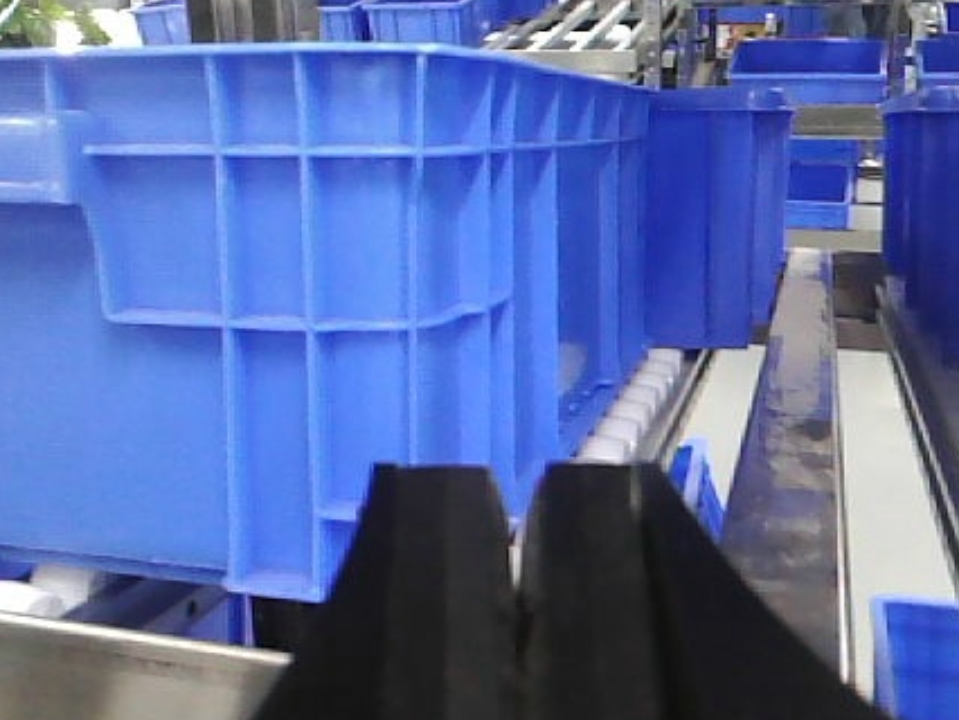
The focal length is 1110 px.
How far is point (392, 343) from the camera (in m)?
0.336
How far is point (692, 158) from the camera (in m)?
0.716
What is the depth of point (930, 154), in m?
0.699
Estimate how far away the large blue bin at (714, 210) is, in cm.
73.6
